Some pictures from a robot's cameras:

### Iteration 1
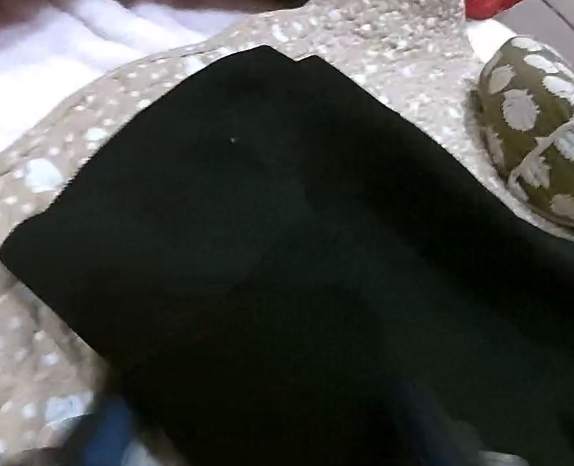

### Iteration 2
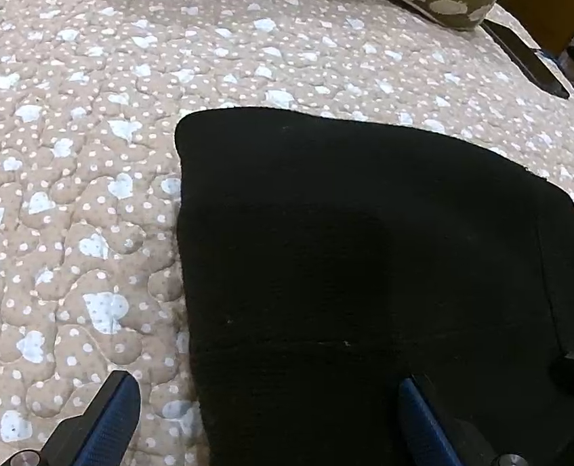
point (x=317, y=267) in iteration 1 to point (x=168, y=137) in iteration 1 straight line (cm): 7.2
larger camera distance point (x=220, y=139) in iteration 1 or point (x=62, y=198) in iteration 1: point (x=220, y=139) in iteration 1
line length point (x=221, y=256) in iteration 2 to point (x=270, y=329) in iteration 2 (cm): 2.7
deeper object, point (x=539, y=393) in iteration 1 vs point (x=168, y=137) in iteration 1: point (x=539, y=393) in iteration 1
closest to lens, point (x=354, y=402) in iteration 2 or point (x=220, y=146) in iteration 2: point (x=354, y=402) in iteration 2
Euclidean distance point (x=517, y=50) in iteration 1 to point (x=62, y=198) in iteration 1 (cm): 41.1
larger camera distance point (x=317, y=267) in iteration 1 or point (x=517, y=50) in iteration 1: point (x=517, y=50) in iteration 1
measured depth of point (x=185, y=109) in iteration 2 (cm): 21.5
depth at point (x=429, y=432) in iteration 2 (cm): 8.7
